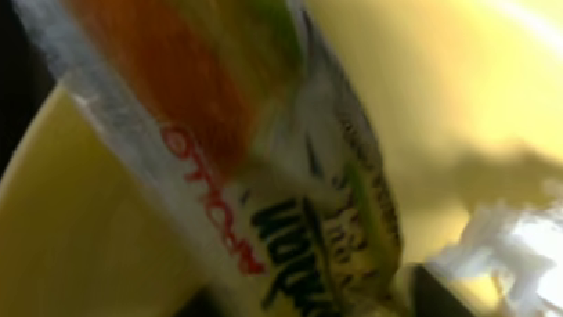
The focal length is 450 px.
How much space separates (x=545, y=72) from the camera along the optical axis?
12.0 centimetres

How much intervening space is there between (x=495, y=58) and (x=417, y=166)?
3.8 centimetres

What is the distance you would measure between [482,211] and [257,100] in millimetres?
72

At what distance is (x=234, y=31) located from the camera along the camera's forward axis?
73 millimetres

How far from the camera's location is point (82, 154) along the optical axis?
0.269 ft

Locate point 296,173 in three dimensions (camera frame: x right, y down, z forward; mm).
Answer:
(3, 3, 81)

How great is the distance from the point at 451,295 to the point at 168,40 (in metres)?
0.064

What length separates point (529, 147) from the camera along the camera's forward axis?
0.400ft

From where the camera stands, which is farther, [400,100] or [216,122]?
[400,100]

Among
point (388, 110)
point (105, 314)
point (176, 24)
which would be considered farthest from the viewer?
point (388, 110)

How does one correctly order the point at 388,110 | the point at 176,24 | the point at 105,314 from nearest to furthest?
the point at 176,24, the point at 105,314, the point at 388,110

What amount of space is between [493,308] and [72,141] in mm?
94

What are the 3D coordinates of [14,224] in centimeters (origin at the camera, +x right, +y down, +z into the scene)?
(-4.3, 1.1, 7.7)

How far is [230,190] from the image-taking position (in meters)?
0.076

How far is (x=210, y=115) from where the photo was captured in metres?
0.073

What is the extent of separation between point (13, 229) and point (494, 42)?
0.386 ft

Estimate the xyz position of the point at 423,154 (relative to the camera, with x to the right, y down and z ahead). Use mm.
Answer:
(38, -1, 116)

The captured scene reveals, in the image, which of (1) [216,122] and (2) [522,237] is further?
(2) [522,237]

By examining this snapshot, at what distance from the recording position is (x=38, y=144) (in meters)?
0.076

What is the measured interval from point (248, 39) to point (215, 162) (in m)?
0.021

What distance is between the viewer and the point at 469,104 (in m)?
0.119

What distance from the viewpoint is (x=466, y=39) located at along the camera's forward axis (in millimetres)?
116
